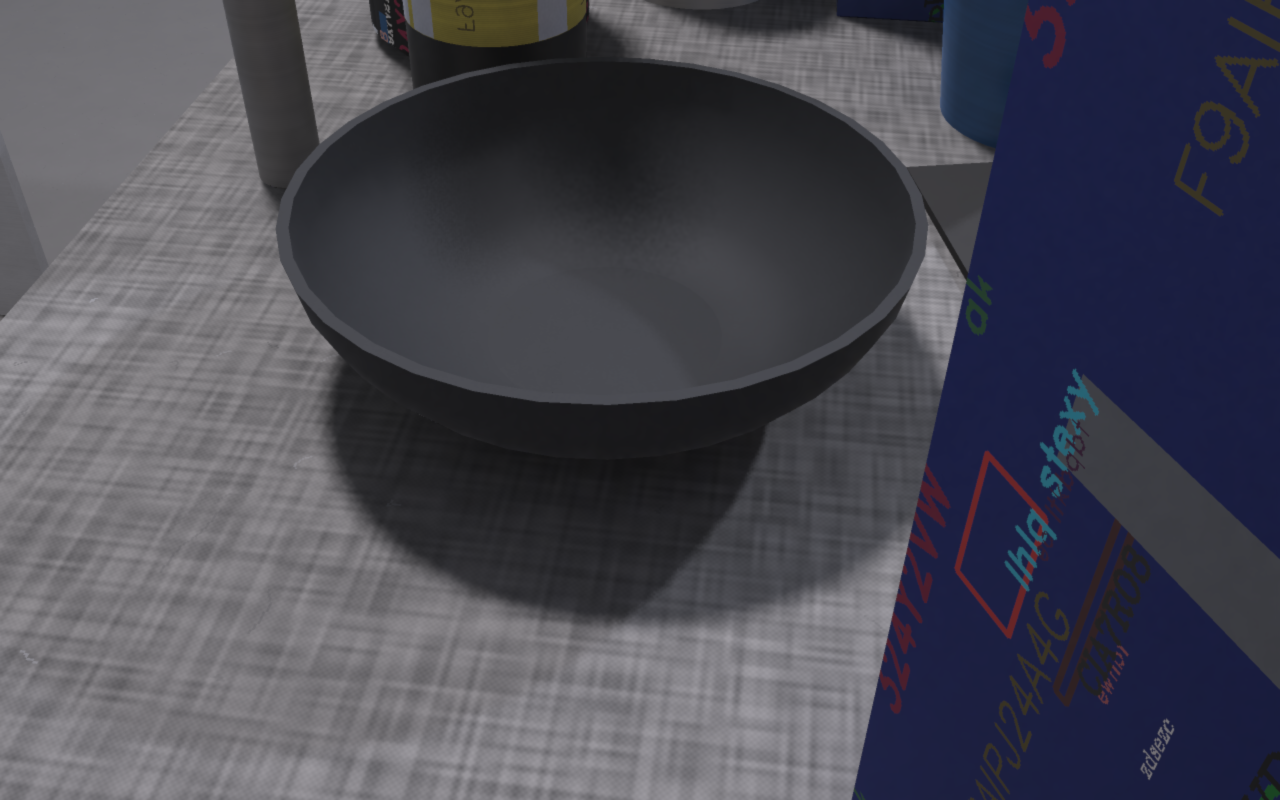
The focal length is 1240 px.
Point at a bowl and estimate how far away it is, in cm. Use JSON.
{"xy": [602, 252], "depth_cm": 36.5}
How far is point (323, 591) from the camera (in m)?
0.27
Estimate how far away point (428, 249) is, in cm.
35.0
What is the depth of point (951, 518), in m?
0.16
